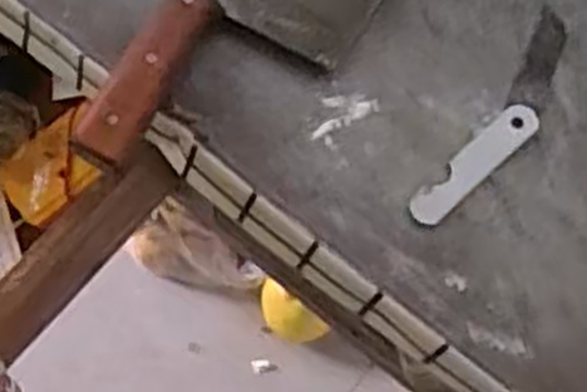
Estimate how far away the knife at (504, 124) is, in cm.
52.3
